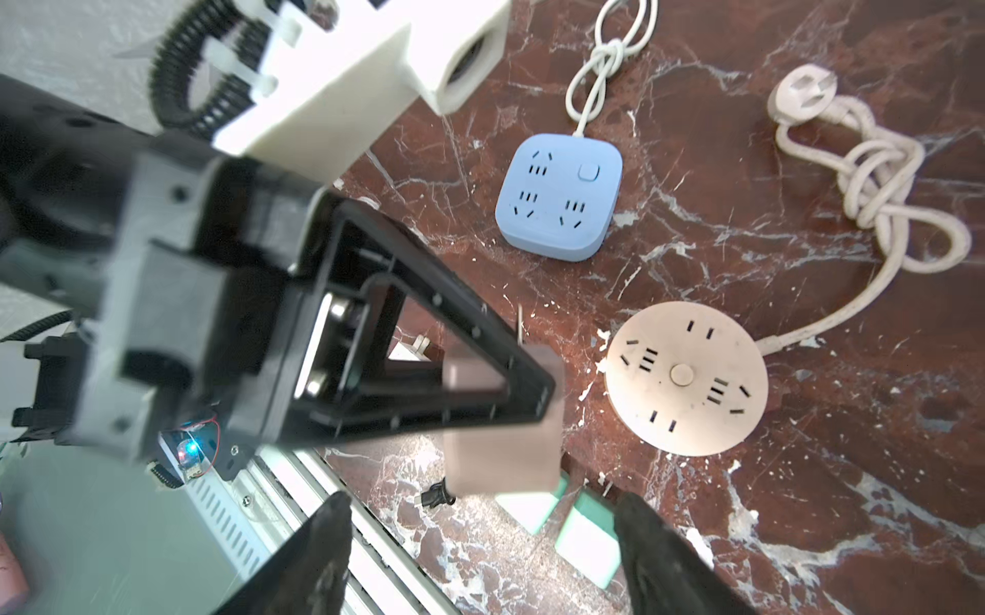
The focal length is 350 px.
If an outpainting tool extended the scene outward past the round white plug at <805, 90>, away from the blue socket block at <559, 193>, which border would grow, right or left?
right

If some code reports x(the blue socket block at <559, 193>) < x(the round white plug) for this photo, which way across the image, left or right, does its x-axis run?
right

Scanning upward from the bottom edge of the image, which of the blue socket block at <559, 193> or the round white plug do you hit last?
the round white plug

